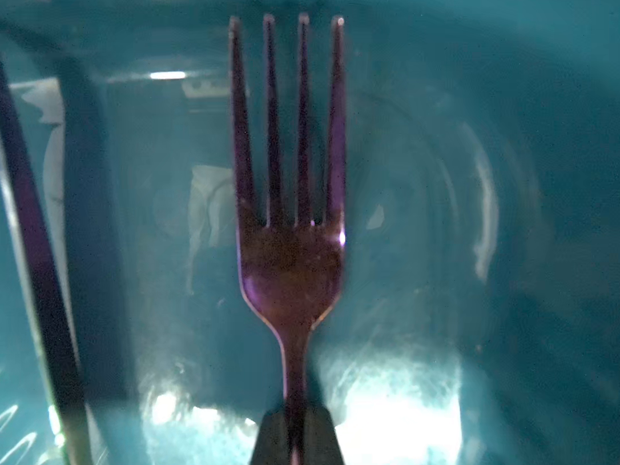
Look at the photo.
Operator: What horizontal-and-vertical displacement aligns the gripper with the fork at (289, 245)? Report lengths in centimeters.
Robot: right 0.1 cm, up 4.5 cm
Operator: whats the distance to the knife at (35, 259) from the gripper fingers
Report lengths in centimeters.
Robot: 6.9 cm
Operator: The fork at (289, 245) is how far from the camera? Report lengths in centimeters.
Robot: 8.2 cm
